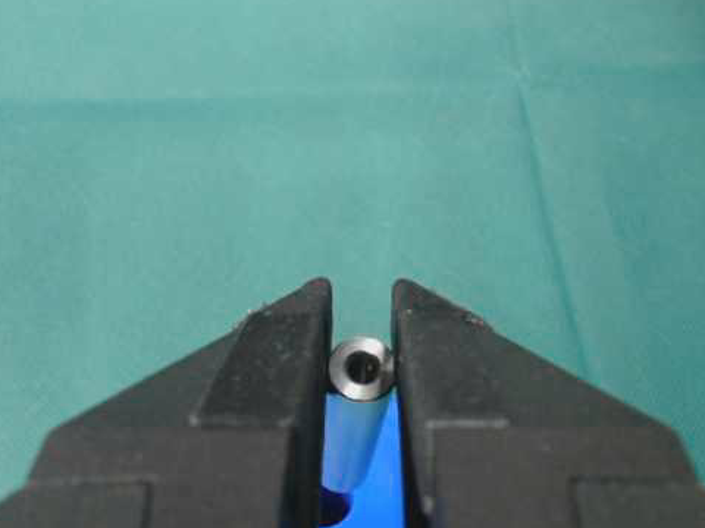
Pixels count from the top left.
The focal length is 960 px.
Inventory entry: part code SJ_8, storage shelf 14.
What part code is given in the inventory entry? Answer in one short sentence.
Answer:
The part code is SJ_8.
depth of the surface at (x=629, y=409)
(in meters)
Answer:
0.101 metres
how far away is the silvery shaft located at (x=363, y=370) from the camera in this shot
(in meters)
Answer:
0.142 metres
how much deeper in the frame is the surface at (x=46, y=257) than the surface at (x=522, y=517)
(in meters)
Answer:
0.217 metres
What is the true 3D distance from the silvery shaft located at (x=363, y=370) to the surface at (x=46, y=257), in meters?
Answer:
0.184 metres
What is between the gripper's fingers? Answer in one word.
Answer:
Cylinder
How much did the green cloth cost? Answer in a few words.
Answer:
Can't tell from the photo.
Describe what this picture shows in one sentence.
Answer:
Two dark gripper fingers are closed around a shiny metal cylinder with a hole in its end, above a bright blue object on a creased green cloth.
